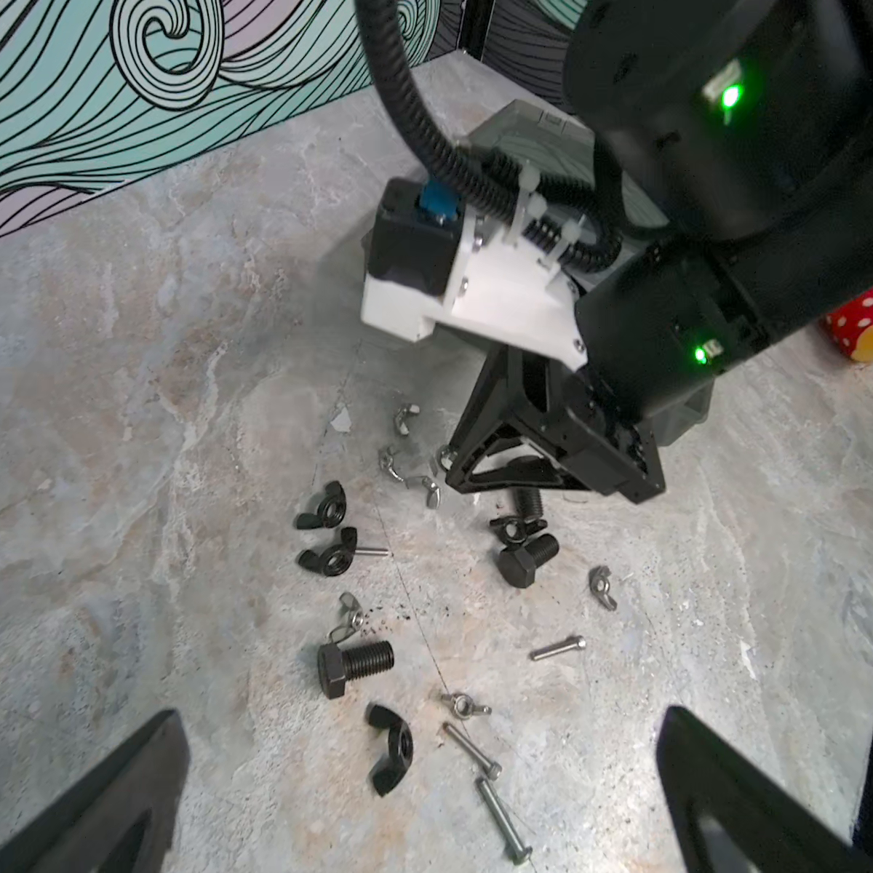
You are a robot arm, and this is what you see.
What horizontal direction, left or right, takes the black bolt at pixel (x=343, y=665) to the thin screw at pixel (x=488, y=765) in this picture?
right
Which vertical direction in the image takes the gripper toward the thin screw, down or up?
down
